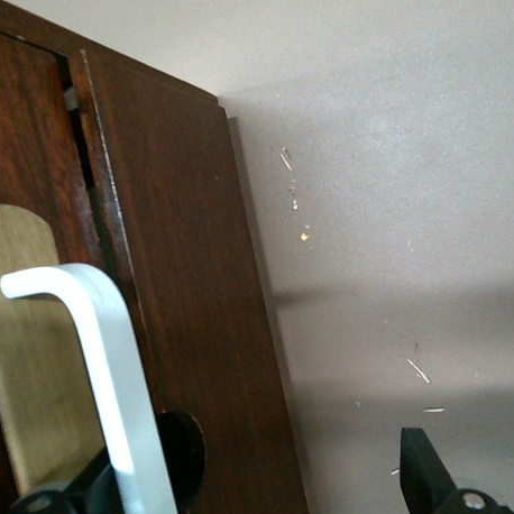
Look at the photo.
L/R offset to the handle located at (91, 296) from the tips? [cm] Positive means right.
-4.7
